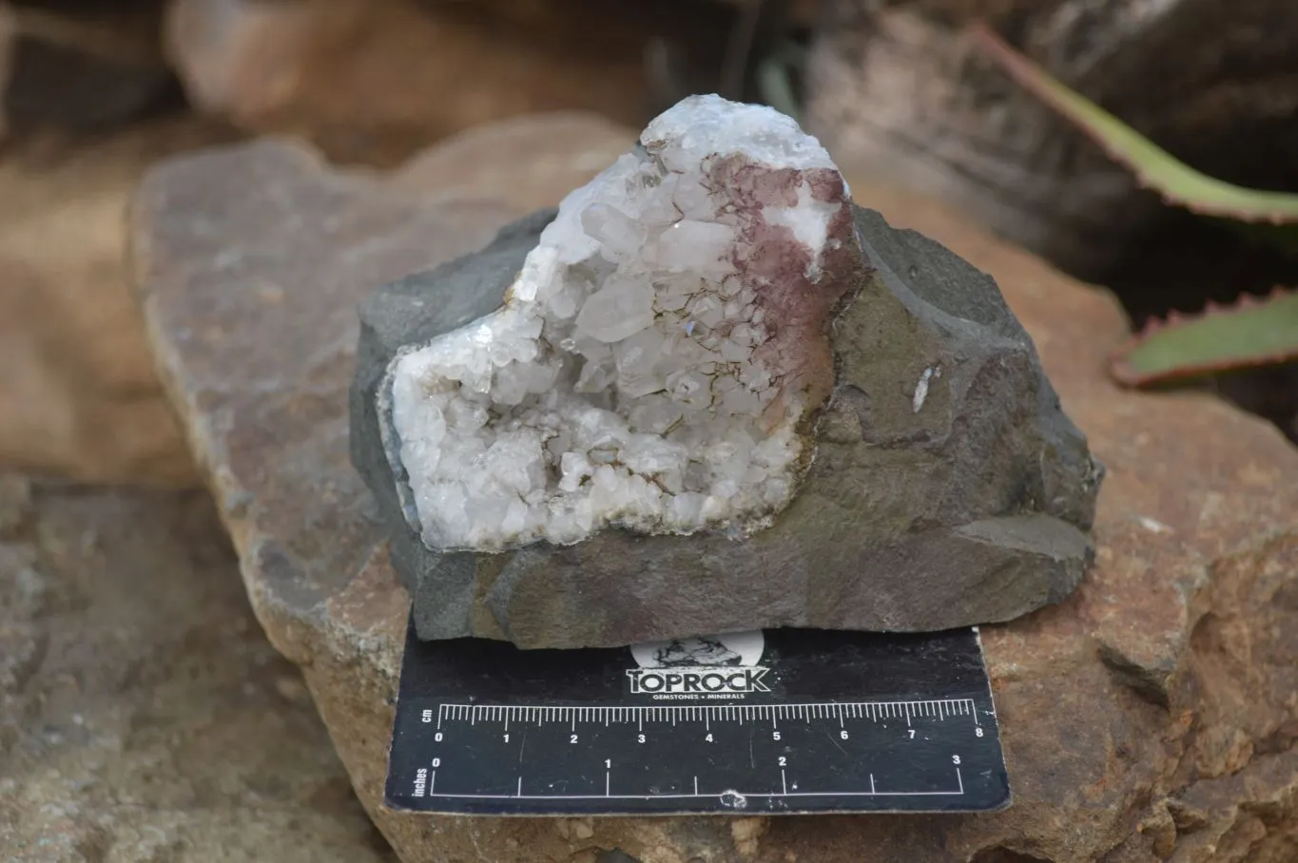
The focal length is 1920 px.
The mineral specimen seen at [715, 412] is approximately 10.7 cm in width.
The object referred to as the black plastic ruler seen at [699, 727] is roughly 9.0 cm long.
